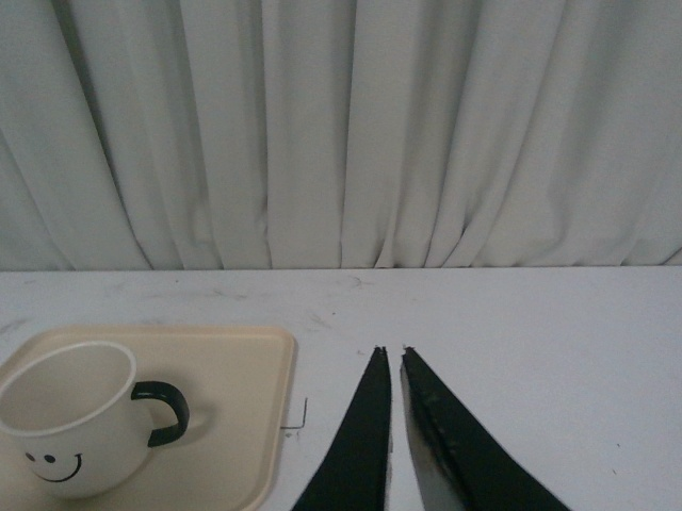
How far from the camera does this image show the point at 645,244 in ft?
1.943

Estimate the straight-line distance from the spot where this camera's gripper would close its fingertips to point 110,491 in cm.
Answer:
33.8

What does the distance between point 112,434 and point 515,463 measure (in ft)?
1.043

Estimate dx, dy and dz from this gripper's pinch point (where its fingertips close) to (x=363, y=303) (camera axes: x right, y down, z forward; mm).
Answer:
(21, 33, 445)

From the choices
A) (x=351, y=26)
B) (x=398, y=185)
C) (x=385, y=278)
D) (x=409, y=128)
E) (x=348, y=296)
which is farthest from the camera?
(x=385, y=278)

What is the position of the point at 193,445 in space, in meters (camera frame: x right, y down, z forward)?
(-0.129, 0.161, 0.367)

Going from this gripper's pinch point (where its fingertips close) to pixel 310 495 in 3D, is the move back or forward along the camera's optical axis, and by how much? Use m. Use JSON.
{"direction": "back", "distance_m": 0.040}

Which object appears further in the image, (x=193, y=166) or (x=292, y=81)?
(x=193, y=166)

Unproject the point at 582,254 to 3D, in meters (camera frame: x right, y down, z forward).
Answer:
(0.345, -0.008, 0.605)

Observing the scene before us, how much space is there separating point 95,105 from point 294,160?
0.234m

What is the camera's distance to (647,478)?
1.129ft

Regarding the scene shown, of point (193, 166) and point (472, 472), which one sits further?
point (193, 166)

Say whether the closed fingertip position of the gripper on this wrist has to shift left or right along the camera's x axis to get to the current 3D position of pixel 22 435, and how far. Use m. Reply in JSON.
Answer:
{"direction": "left", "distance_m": 0.216}

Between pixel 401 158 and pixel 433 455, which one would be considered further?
pixel 401 158

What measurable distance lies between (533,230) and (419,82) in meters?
0.258

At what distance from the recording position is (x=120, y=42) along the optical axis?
432 millimetres

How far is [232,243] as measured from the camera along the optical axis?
1.879 ft

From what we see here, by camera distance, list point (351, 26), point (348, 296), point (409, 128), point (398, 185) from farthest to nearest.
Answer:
1. point (348, 296)
2. point (398, 185)
3. point (409, 128)
4. point (351, 26)

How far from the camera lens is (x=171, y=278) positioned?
0.592 m

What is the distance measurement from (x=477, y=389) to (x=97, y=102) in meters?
0.520

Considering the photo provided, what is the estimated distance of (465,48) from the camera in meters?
0.451

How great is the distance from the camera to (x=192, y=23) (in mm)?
408

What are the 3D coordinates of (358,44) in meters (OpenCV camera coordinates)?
(0.017, -0.218, 0.425)

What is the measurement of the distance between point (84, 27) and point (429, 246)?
0.474 meters

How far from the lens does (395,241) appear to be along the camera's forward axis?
58.1 centimetres

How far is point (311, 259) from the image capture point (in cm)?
60.0

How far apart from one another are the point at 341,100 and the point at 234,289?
0.278 metres
